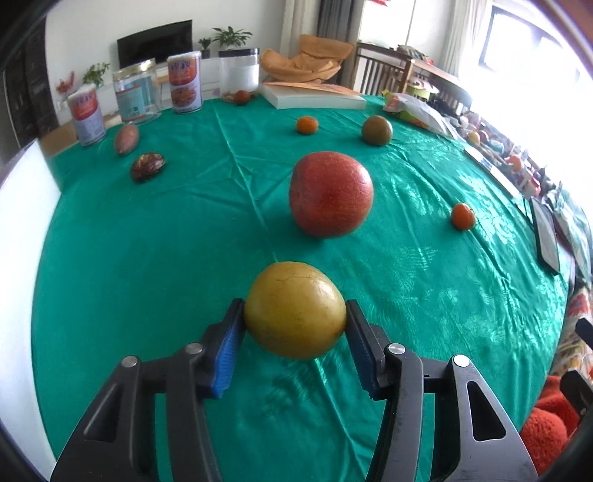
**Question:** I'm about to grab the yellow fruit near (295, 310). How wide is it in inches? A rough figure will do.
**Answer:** Looks like 2 inches.

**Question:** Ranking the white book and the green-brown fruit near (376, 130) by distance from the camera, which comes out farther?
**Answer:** The white book, I'd say.

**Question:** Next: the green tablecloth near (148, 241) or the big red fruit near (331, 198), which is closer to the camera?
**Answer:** The big red fruit sits closer.

